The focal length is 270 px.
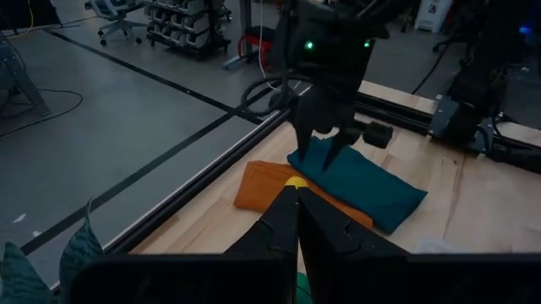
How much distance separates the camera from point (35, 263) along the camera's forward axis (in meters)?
1.285

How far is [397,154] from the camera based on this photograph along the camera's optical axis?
0.595 metres

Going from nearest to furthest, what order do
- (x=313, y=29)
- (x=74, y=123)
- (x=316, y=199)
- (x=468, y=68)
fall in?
(x=316, y=199), (x=313, y=29), (x=468, y=68), (x=74, y=123)

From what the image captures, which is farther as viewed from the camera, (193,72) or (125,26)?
(125,26)

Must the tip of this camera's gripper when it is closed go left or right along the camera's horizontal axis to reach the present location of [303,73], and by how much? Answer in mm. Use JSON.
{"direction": "right", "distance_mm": 30}

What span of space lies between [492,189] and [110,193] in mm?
1770

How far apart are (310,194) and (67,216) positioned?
182.3 cm

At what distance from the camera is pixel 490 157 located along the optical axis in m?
0.585

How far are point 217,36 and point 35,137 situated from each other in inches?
81.57

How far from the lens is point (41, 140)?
197.9 cm

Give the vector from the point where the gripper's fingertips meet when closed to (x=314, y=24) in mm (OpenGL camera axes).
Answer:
(38, 167, -201)

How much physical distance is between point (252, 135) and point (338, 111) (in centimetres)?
30.3

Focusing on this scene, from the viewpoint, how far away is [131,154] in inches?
74.33

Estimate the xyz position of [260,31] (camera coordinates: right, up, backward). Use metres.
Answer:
(-0.119, 1.291, -2.864)

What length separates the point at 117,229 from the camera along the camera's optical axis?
1.431m

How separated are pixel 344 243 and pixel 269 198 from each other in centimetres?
42.8

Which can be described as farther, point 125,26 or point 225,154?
point 125,26

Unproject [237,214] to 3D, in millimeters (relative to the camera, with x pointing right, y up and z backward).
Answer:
(-61, -103, -474)

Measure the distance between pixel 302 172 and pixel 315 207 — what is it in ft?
1.471

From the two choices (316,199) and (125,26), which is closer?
(316,199)

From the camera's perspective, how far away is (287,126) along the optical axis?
0.675 metres

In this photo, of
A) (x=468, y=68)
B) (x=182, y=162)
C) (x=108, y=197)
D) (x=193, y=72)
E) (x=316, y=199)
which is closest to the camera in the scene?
(x=316, y=199)

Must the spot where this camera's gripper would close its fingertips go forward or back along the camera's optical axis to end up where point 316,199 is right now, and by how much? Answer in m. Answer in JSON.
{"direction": "back", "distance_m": 0.019}

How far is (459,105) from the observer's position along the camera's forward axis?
578 millimetres

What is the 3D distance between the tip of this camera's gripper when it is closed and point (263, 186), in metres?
0.398

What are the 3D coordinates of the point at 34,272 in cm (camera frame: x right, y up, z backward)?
(-17.0, -8.5, -19.4)

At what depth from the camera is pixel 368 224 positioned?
0.442 m
